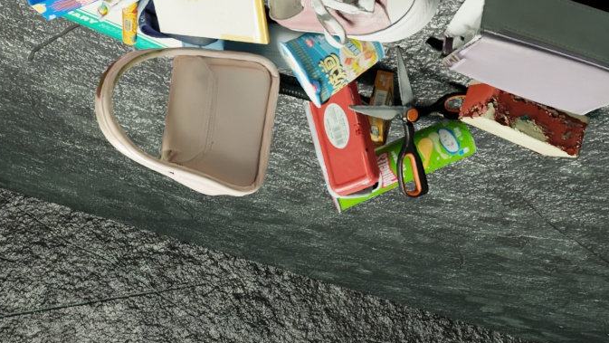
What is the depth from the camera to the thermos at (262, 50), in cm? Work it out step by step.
Opposite edges: (217, 40), (288, 65)
True span across the view ≈ 10.6 cm
Span in the image = √((288 − 217)² + (65 − 40)²) = 75 px
Focal length ≈ 830 px
Depth = focal length × true span ÷ span in the image = 830 × 10.6 ÷ 75 = 117.3 cm
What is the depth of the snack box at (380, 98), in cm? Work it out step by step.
Opposite edges: (386, 70), (375, 145)
True span across the view ≈ 11.7 cm
Span in the image = √((386 − 375)² + (145 − 70)²) = 76 px
Depth = focal length × true span ÷ span in the image = 830 × 11.7 ÷ 76 = 127.8 cm
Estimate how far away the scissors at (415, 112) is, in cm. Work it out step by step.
Opposite edges: (463, 93), (398, 185)
True span across the view ≈ 16.1 cm
Span in the image = √((463 − 398)² + (185 − 93)²) = 113 px
Depth = focal length × true span ÷ span in the image = 830 × 16.1 ÷ 113 = 118.3 cm
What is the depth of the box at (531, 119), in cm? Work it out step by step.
Opposite edges: (462, 102), (582, 141)
True span across the view ≈ 17.7 cm
Span in the image = √((582 − 462)² + (141 − 102)²) = 126 px
Depth = focal length × true span ÷ span in the image = 830 × 17.7 ÷ 126 = 116.6 cm
